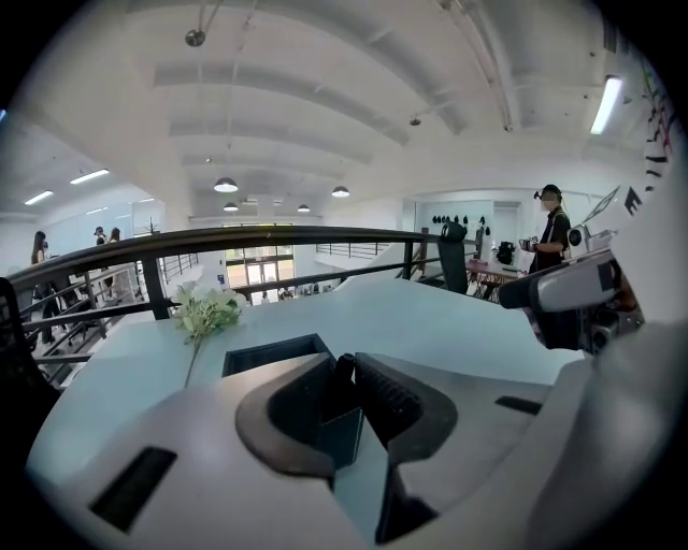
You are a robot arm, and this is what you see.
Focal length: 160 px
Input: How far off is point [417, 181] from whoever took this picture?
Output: 157.1 in
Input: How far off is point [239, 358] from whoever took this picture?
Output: 4.8 in
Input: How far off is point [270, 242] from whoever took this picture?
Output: 23.4 in
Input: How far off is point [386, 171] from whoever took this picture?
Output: 181.2 in
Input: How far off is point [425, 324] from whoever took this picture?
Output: 16.0 in
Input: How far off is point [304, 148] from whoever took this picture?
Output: 154.0 in
